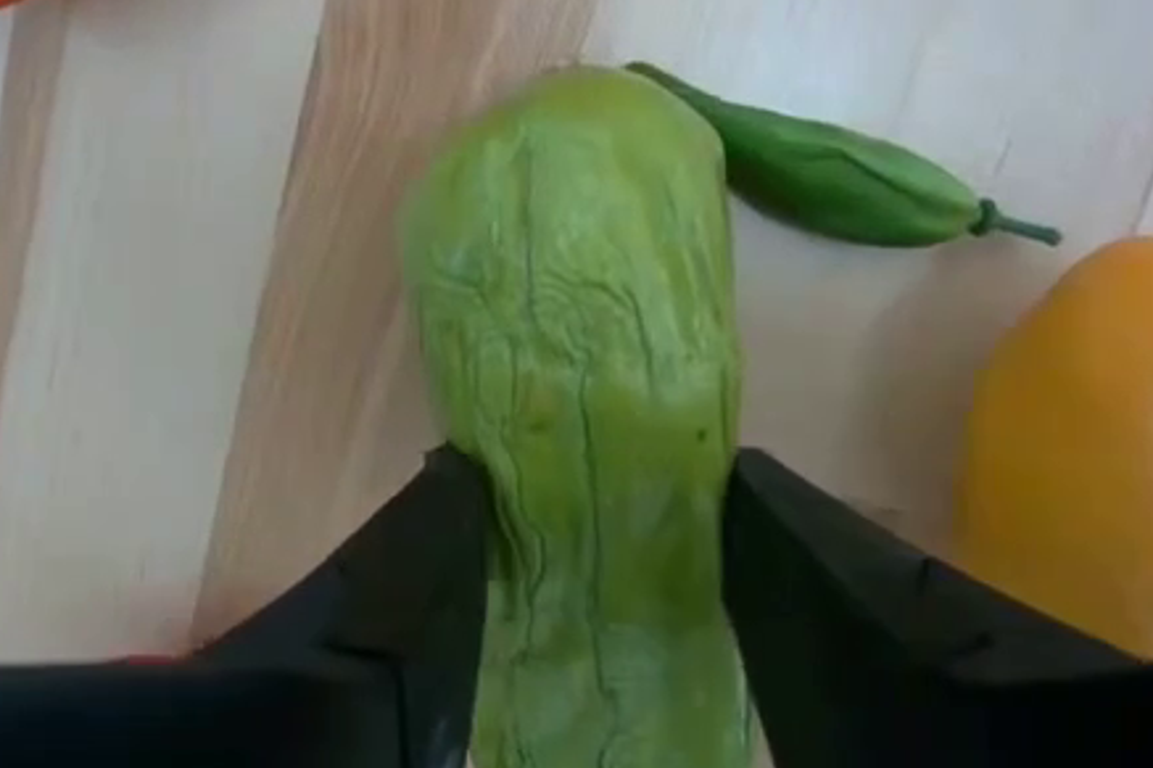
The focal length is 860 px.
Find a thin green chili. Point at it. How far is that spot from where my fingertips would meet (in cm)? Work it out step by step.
Where the fingertips would meet: pixel (603, 488), depth: about 10.9 cm
Thin green chili: pixel (840, 178), depth: about 12.4 cm
Forward = object depth - fingertip depth = 12.4 - 10.9 = 1.5 cm
Right of the fingertips: about 3.6 cm
Down from the fingertips: about -4.2 cm
Total distance = sqrt(forward^2 + right^2 + down^2) = sqrt(1.5^2 + 3.6^2 + (-4.2)^2) = 5.7 cm
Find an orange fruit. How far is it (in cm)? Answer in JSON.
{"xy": [1143, 457], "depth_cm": 10.0}
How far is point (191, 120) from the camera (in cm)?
13.0
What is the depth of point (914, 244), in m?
0.13
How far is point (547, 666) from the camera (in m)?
0.10
